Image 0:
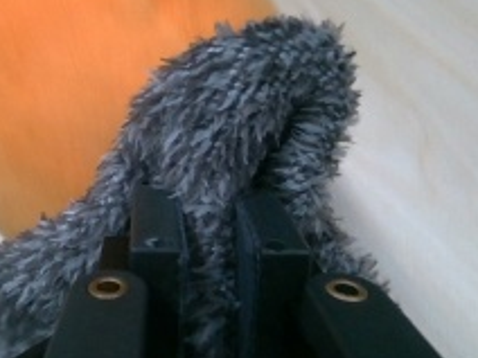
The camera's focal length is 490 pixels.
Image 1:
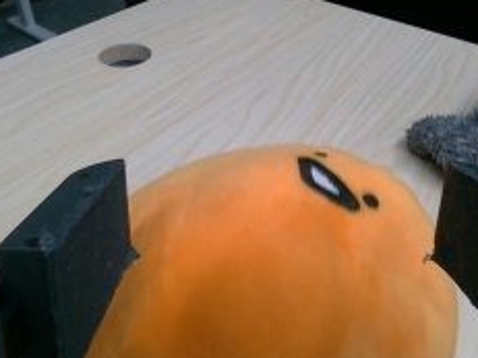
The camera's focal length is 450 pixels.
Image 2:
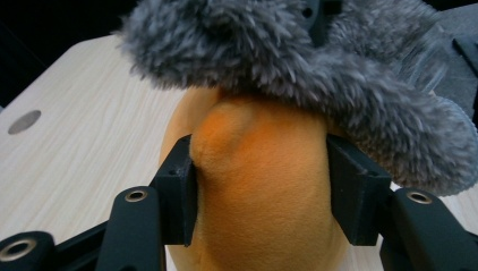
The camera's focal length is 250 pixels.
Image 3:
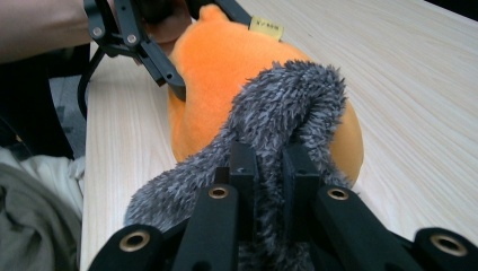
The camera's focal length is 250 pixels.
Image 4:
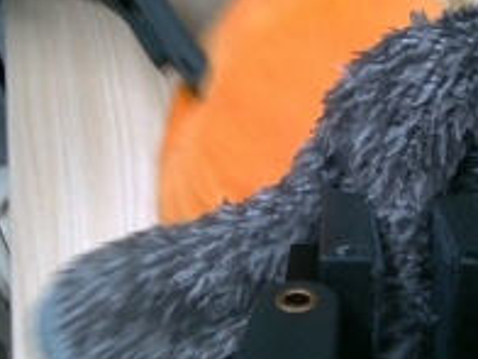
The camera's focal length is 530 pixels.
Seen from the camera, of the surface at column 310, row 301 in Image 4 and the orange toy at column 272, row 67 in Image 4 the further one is the orange toy at column 272, row 67 in Image 4.
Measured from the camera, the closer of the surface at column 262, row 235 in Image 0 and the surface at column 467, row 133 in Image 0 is the surface at column 262, row 235 in Image 0.
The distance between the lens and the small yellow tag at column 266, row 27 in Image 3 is 14.3 cm.
